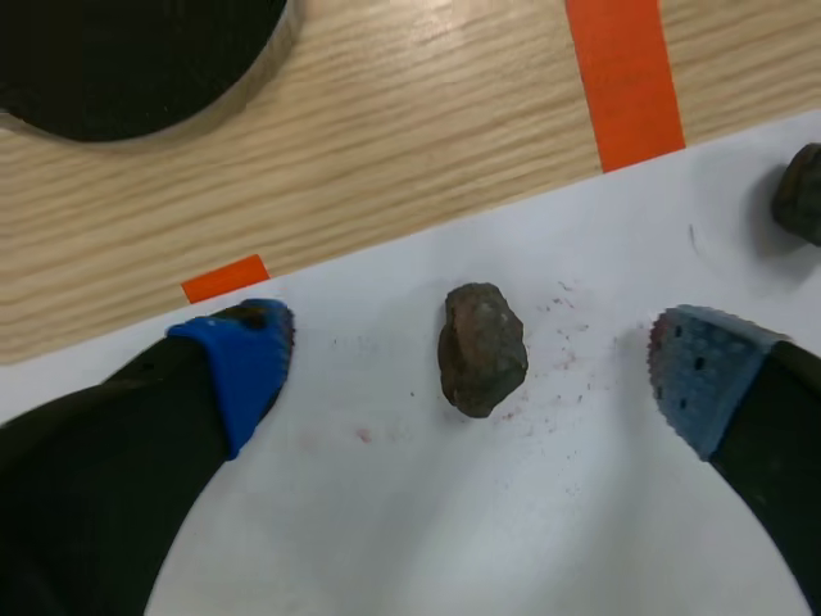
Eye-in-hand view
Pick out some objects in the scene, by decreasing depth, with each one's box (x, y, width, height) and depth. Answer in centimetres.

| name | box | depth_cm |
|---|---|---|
| white paper sheet | [0, 112, 821, 504] | 12.8 |
| orange tape strip | [181, 254, 88, 49] | 11.6 |
| orange tape strip | [566, 0, 119, 172] | 11.1 |
| dark brown rock | [439, 284, 88, 134] | 10.1 |
| black round object | [0, 0, 296, 141] | 10.1 |

